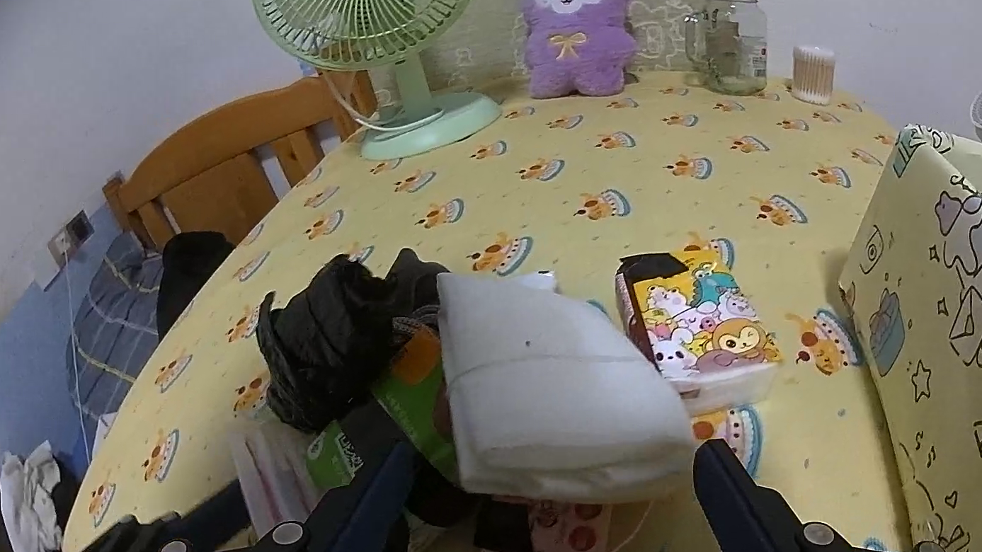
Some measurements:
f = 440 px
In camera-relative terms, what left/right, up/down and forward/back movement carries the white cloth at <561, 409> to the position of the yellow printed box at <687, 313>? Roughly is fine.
right: 51 millimeters, then up: 28 millimeters, then forward: 50 millimeters

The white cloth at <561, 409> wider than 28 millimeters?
yes

